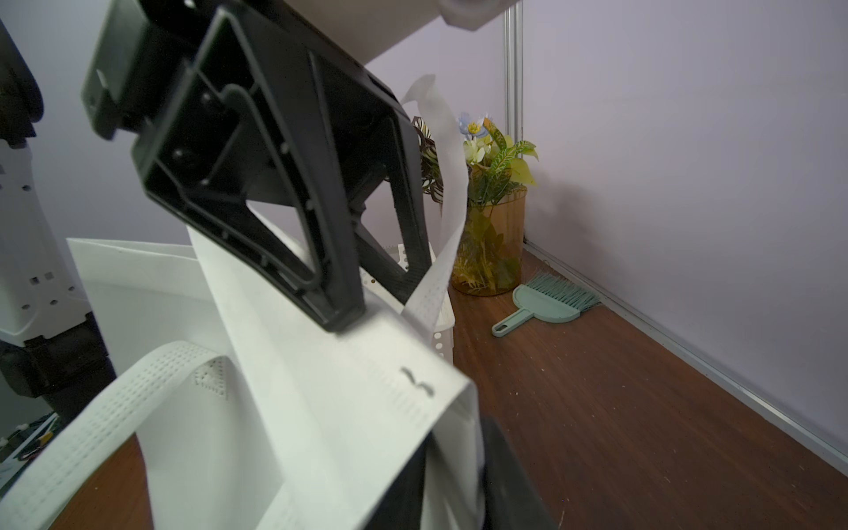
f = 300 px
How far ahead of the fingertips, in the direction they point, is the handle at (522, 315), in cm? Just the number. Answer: 35.3
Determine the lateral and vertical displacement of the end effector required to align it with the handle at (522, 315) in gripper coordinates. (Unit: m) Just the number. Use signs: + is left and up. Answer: (-0.142, -0.204)
